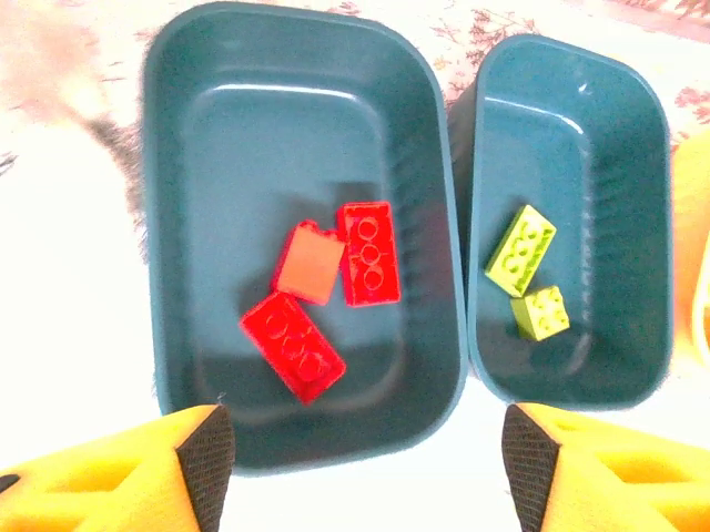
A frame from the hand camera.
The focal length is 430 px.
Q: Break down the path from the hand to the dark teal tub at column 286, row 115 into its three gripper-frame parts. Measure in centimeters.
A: left by 5 centimetres / up by 4 centimetres / forward by 24 centimetres
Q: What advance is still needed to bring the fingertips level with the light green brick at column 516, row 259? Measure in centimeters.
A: 22 centimetres
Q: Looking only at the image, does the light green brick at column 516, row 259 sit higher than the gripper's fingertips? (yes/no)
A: yes
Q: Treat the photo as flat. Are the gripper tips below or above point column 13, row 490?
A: above
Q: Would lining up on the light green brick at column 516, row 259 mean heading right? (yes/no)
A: yes
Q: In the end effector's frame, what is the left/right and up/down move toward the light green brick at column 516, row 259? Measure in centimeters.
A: right by 12 centimetres / down by 6 centimetres
